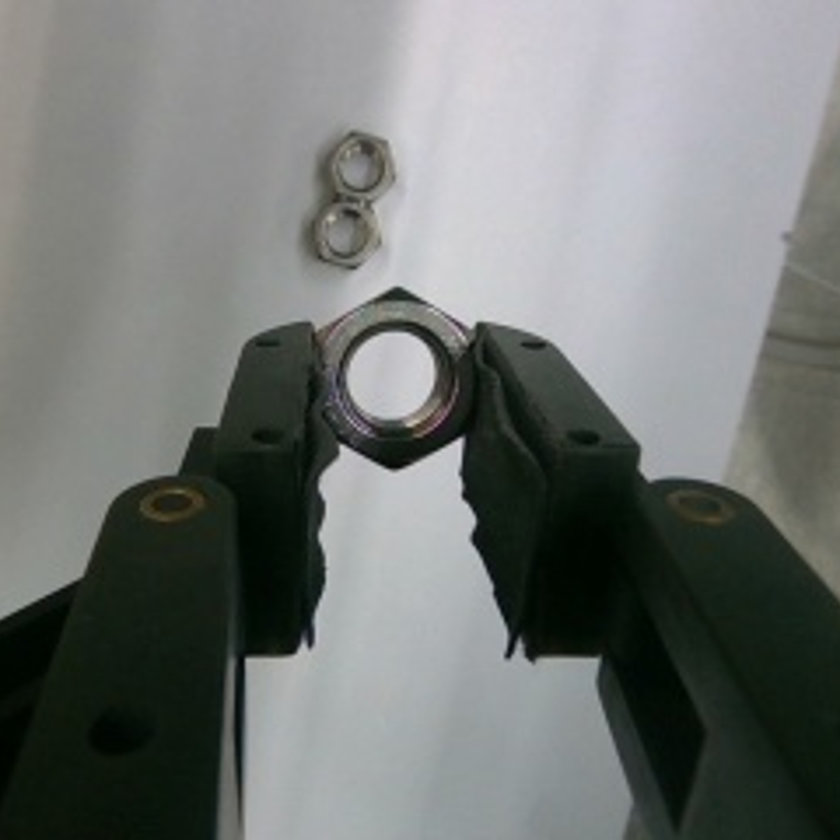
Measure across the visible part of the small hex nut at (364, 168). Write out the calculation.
Actual size: about 2.0 cm
Opposite edges: (330, 168), (393, 168)
Size in pixels = 393 - 330 = 63 px
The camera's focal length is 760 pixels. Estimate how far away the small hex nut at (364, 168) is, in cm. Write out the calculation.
Distance from the camera = focal length * actual size / size in pixels = 760 * 2.0 / 63 = 24.1 cm
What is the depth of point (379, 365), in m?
0.26
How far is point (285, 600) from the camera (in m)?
0.09
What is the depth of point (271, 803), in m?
0.28
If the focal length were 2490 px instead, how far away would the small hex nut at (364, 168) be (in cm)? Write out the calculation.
Distance from the camera = focal length * actual size / size in pixels = 2490 * 2.0 / 63 = 79.0 cm
